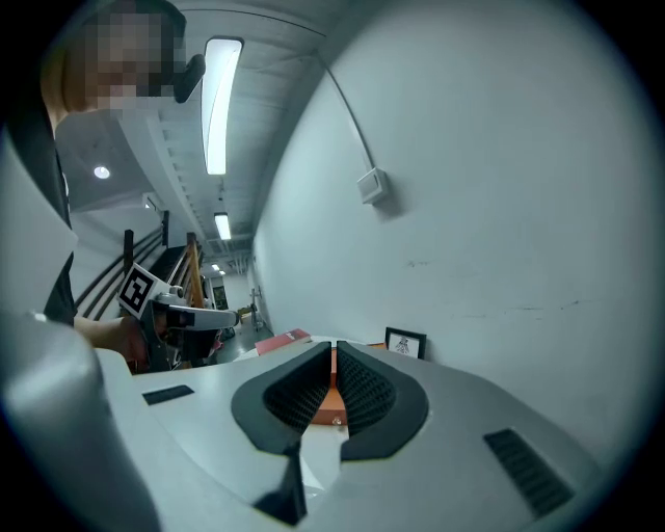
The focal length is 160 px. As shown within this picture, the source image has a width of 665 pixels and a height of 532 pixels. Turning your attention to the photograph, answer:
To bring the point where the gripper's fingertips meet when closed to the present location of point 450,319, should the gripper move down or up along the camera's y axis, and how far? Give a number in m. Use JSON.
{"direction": "down", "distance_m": 0.090}

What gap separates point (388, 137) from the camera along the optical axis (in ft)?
1.316

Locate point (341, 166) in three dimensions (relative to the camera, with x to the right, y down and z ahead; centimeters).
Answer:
(3.7, -42.2, 60.7)

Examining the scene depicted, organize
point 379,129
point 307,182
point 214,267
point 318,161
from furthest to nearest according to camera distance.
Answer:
point 214,267
point 307,182
point 318,161
point 379,129

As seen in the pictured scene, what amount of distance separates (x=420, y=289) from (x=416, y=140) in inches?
16.61

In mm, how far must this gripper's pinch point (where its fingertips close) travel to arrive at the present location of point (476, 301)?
393

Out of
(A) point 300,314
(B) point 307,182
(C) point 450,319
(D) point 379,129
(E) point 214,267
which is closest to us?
(C) point 450,319

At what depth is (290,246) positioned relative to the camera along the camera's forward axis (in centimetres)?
127.3

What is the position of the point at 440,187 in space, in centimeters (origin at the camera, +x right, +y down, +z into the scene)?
(26.7, -19.4, 32.3)

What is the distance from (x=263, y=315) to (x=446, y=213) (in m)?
4.248

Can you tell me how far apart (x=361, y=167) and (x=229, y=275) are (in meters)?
5.000

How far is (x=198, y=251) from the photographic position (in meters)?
3.162

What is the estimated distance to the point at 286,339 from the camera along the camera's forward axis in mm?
725

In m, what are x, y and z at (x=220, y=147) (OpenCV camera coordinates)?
(-0.893, -0.947, 0.917)

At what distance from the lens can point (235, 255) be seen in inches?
164.98

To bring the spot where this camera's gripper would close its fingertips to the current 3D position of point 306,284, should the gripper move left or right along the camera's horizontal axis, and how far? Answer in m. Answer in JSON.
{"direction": "left", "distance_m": 0.185}

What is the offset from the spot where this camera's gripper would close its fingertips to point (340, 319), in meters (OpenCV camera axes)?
(0.046, 0.230, 0.690)

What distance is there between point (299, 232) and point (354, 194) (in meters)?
0.585

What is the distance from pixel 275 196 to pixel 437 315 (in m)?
1.627

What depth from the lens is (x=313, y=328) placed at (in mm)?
1131

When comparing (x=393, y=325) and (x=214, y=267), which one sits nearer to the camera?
(x=393, y=325)

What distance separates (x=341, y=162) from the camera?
602 mm

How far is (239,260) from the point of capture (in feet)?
14.325

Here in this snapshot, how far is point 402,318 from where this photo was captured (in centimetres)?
47.8

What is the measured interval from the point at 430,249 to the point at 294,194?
3.216 ft

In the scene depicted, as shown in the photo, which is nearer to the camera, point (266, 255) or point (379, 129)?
point (379, 129)
